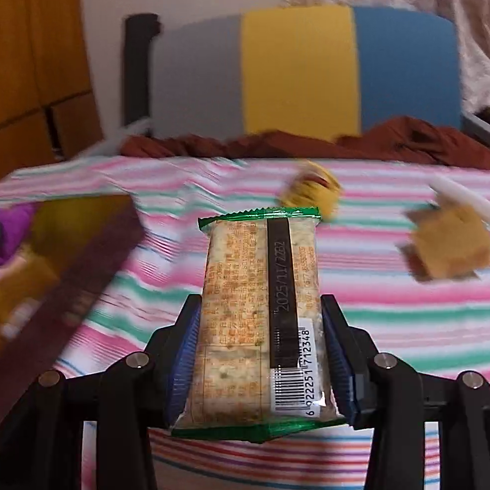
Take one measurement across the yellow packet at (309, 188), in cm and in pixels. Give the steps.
True size ≈ 6.0 cm
Endpoints: (288, 181), (340, 199)
Size in the image = √((340 - 288)² + (199 - 181)²) = 55 px
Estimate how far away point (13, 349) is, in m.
0.134
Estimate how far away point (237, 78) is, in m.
0.949
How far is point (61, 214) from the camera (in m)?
0.344
